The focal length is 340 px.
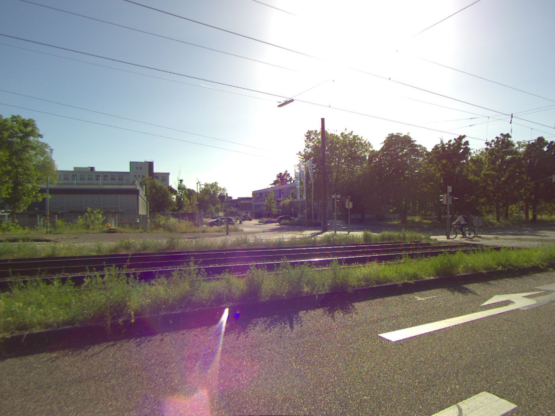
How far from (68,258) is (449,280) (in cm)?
994

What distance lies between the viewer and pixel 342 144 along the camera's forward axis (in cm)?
6263

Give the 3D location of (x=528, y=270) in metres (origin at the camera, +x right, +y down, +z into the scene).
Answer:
(6.52, 1.58, 8.95)

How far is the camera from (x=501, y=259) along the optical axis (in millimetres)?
9090

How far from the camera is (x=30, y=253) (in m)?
10.1

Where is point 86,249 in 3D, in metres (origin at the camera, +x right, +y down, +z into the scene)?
(-6.36, 1.31, 11.27)

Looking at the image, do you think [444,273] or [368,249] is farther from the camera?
[368,249]

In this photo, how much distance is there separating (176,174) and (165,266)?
82.9 ft

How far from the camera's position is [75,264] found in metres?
8.48

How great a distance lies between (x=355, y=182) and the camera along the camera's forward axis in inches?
2022

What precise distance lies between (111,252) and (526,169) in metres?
69.3

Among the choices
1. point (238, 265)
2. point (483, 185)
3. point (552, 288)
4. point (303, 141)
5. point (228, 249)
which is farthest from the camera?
point (303, 141)

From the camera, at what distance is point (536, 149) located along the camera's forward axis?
60.6 meters

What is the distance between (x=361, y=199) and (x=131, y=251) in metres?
42.4

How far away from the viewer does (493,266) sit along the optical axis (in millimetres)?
8594

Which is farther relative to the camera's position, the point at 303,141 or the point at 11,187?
the point at 303,141

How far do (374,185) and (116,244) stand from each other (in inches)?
1694

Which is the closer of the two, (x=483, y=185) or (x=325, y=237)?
(x=325, y=237)

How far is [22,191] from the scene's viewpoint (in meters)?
22.1

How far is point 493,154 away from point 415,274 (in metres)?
54.7

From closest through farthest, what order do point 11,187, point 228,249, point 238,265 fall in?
point 238,265, point 228,249, point 11,187

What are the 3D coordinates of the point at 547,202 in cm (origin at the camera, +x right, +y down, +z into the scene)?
(5091, -91, 6507)

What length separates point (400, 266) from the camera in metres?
7.36
